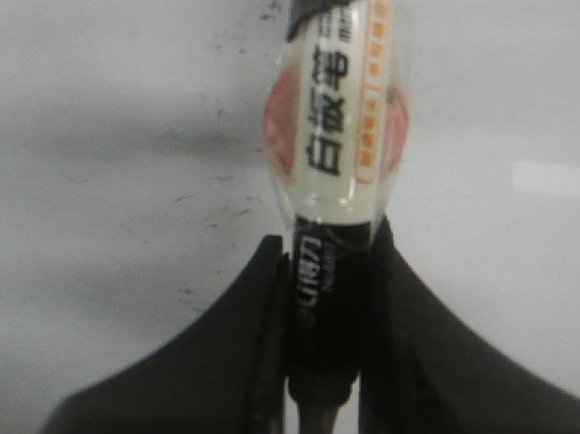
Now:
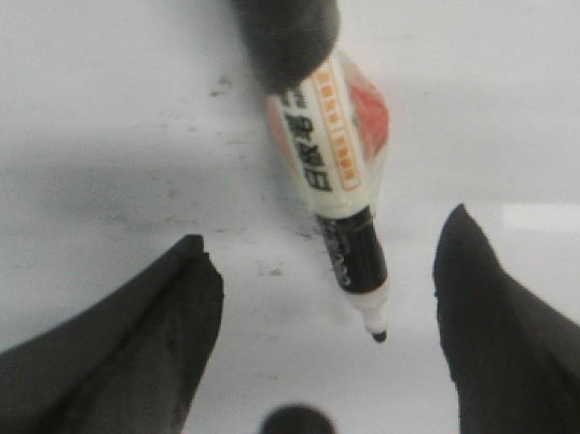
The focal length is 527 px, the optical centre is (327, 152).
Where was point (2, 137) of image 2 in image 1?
[70, 54]
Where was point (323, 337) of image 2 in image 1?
hidden
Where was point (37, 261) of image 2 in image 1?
[93, 174]
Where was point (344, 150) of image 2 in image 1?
moved
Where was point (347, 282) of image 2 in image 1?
moved
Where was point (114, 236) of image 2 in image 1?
[165, 152]
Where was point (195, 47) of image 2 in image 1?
out of view
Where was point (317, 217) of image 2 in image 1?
moved
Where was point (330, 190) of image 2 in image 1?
moved
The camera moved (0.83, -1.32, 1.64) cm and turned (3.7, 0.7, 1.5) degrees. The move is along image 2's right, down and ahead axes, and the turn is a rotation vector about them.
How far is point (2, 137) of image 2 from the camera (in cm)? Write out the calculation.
In image 1: (70, 54)
Lens distortion: small
With the camera's turn undone = (70, 54) rotated by (-3.7, -0.7, -1.5) degrees = (62, 95)
Disparity in x = 62 − 2 = 60 px
Pixels from centre = 62 − 327 = -265 px
Depth = (focal length × move right − pixels from centre × move ahead) ÷ disparity = (527 × 0.83 − (-265) × 1.64) ÷ 60 = (437.41 − (-434.6)) ÷ 60 = 872.01 ÷ 60 = 14.5 cm
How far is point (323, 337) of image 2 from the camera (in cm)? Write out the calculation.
In image 1: hidden, so can't triangulate
Estimated depth ≈ 18.9 cm
